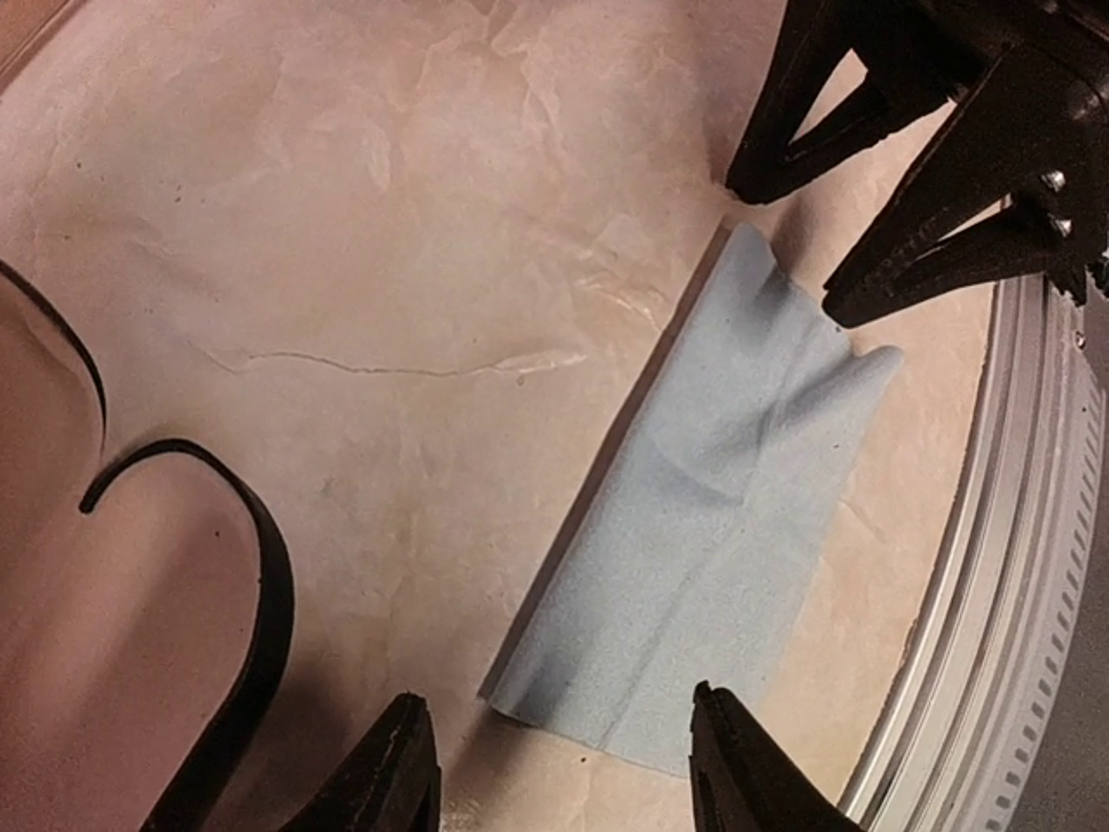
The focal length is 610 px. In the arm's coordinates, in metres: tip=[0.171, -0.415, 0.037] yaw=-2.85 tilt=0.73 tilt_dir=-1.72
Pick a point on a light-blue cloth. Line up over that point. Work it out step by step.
Light-blue cloth: pixel (676, 590)
Going straight down, the gripper lands at: (512, 682)
Offset right in the picture ≈ 0.041 m
Offset up in the picture ≈ 0.018 m
Picture right, in the arm's axes = (cos(yaw), sin(yaw)) = (cos(-2.85), sin(-2.85)) = (-0.958, -0.287)
Picture up, in the arm's axes = (-sin(yaw), cos(yaw)) = (0.287, -0.958)
Move = offset right × picture right + offset up × picture up = 0.041 × (-0.958, -0.287) + 0.018 × (0.287, -0.958) = (-0.034, -0.029) m
Goal = tip + move = (0.171, -0.415) + (-0.034, -0.029) = (0.137, -0.444) m
Distance to move = √((-0.034)² + (-0.029)²) = 0.045 m
Lined up to begin with (within 0.02 m)? 0.045 ≥ 0.02, so no
